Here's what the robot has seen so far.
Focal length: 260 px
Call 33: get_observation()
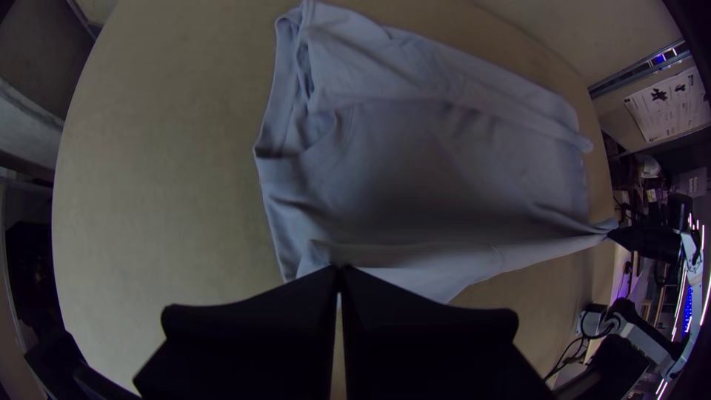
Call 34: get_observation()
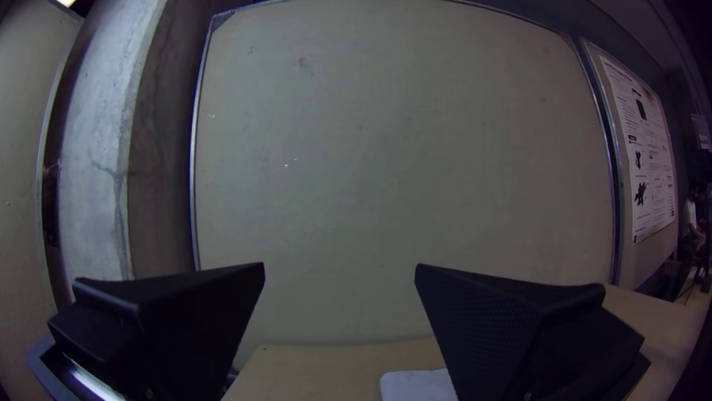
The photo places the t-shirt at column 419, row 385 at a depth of 347 mm.
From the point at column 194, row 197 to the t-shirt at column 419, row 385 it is 699 mm.
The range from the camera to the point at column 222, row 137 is 636 mm.
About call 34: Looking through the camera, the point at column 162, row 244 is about 538 mm away.
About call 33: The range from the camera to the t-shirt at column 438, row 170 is 268 mm.
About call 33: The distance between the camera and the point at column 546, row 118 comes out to 326 mm.
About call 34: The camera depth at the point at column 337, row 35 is 633 mm.
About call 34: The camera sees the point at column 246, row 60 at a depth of 642 mm.
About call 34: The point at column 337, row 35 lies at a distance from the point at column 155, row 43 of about 527 mm.
